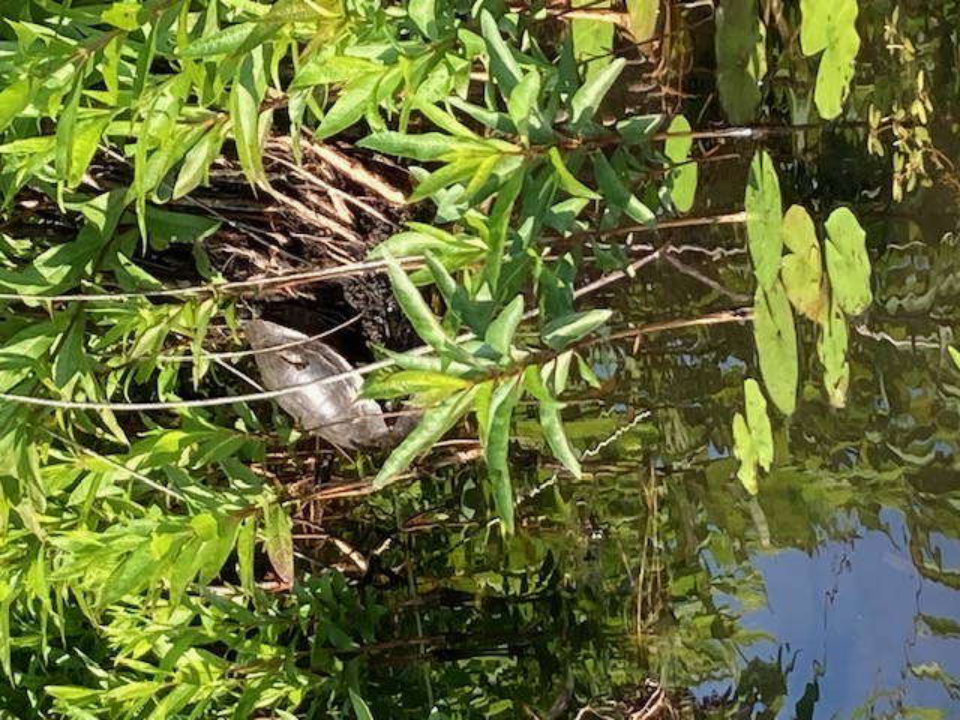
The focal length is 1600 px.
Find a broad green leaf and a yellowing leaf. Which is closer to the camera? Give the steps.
Broad green leaf: pixel (501, 449), depth ≈ 120.3 cm
Yellowing leaf: pixel (803, 263), depth ≈ 134.7 cm
Comparison: 120.3 < 134.7
Answer: broad green leaf
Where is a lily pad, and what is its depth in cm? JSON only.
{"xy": [764, 219], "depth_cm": 136.1}
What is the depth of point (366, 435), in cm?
190.9
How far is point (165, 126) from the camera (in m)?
1.40
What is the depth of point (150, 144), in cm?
142.1
